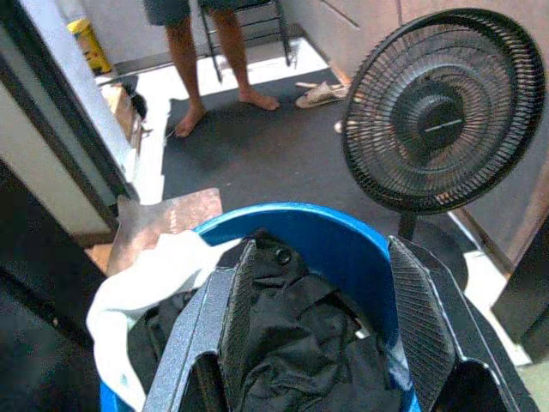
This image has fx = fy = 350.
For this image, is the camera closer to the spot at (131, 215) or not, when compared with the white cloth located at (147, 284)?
no
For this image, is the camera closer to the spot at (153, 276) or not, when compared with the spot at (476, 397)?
no
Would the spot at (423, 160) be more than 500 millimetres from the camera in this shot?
yes
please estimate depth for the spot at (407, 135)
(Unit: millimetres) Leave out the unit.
586
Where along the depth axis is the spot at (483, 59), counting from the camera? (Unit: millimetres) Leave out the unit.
553
